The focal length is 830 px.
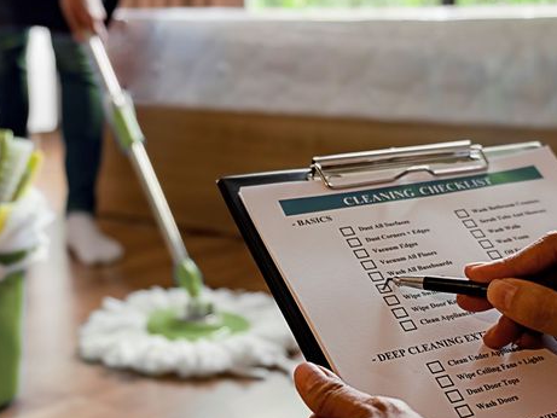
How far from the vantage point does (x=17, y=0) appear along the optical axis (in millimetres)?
1583

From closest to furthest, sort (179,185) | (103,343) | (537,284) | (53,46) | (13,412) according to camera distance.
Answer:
(537,284), (13,412), (103,343), (53,46), (179,185)

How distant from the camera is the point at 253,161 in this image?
79.1 inches

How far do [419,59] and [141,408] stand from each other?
1.04m

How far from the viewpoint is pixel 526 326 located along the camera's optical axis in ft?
1.80

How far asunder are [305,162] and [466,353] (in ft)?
4.60

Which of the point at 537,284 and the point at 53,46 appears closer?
the point at 537,284

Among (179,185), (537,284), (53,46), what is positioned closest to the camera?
(537,284)

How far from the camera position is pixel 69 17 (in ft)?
5.00

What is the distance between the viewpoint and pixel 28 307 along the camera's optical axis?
1.48 meters

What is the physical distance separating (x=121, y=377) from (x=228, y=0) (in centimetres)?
313

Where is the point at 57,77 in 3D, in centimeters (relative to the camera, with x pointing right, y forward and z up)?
(-50, 186, 30)

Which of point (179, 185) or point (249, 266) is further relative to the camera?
point (179, 185)

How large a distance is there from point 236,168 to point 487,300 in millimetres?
1522

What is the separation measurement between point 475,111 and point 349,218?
1220 millimetres

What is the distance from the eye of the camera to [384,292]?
55 cm

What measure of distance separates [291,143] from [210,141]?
242mm

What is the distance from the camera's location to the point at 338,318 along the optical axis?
526 millimetres

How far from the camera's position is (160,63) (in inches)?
84.6

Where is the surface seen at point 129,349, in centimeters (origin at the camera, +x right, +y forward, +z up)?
(-22, 124, -21)

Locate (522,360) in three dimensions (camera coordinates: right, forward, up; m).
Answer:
(0.16, 0.55, -0.10)

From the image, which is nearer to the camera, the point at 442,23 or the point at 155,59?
the point at 442,23

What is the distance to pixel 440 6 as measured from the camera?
3704 mm
